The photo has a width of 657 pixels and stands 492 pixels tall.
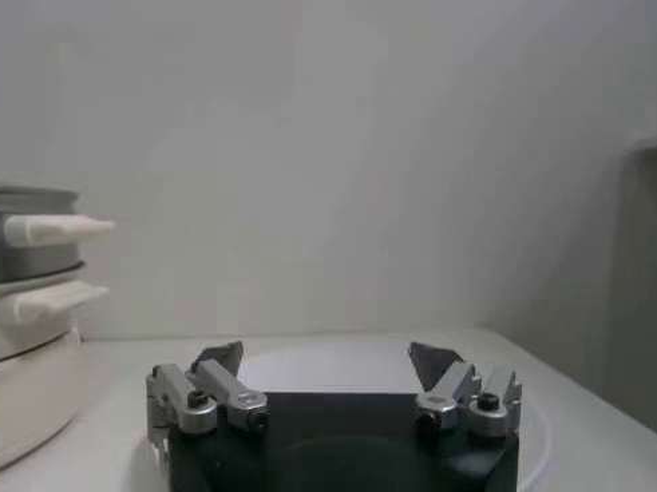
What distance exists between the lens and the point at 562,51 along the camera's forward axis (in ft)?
2.394

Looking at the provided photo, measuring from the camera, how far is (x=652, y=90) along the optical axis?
75.7 centimetres

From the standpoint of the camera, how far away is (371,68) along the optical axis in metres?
0.693

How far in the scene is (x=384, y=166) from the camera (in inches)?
28.01

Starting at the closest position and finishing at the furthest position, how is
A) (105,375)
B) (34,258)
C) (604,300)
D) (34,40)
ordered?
(34,258), (105,375), (34,40), (604,300)

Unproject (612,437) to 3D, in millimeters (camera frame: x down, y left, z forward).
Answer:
(168, -247, 391)

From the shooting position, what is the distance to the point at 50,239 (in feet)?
1.071

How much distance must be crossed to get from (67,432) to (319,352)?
31.0cm

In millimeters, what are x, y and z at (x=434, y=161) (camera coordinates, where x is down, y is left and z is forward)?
(-138, -170, 722)

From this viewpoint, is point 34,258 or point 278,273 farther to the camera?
point 278,273

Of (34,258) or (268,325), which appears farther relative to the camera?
(268,325)

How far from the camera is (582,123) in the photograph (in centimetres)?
74.8

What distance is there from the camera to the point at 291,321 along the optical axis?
716mm

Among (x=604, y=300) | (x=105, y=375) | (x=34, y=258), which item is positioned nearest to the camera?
(x=34, y=258)

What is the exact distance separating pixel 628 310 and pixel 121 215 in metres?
0.882

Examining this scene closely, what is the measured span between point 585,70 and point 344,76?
0.401 metres

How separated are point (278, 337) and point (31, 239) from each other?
433 mm

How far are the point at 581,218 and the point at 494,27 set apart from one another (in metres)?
0.350

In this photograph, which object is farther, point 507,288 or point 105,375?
point 507,288

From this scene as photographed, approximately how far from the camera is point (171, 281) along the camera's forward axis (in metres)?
0.685

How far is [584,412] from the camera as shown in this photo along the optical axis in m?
0.444

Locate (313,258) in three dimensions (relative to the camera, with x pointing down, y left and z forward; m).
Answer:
(0.021, 0.025, 0.711)

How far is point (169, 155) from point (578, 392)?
0.627 meters
